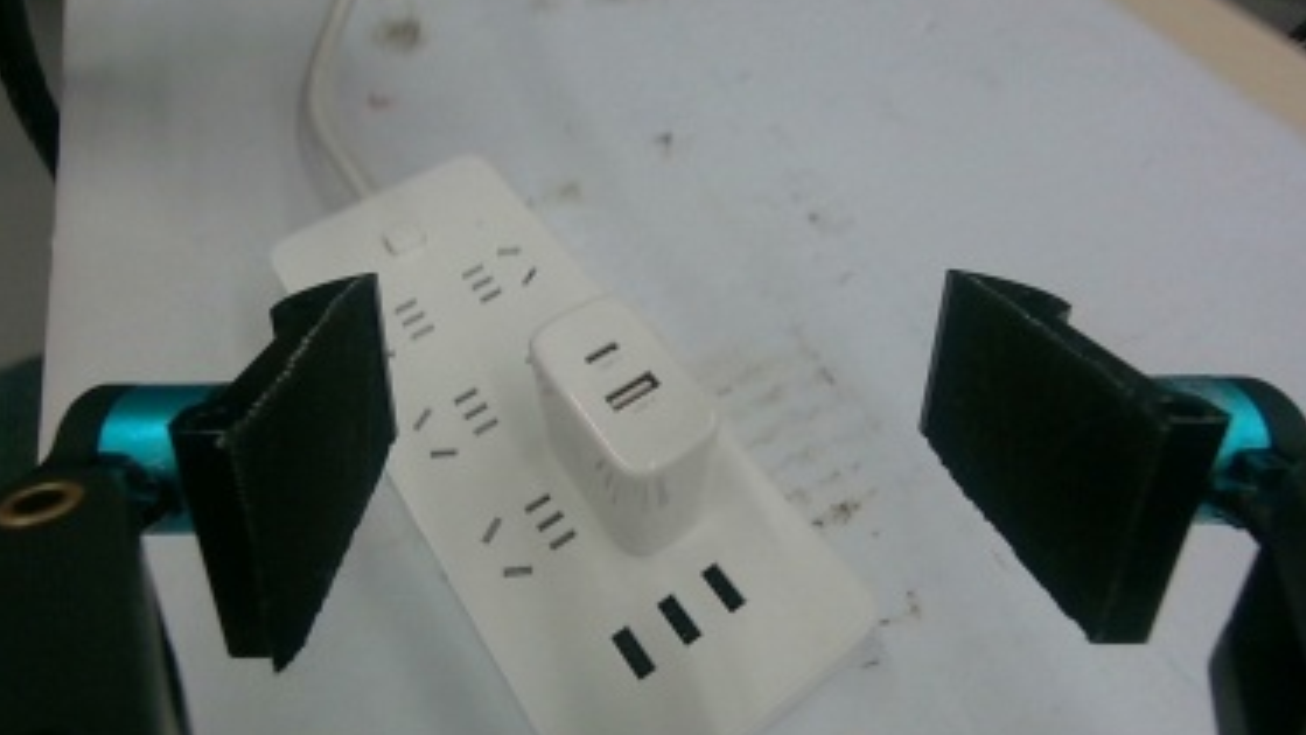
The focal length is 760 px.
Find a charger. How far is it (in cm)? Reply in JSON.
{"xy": [624, 418], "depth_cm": 16.6}
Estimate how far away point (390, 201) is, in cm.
27.8
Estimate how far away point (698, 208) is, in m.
0.309
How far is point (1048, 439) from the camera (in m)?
0.087
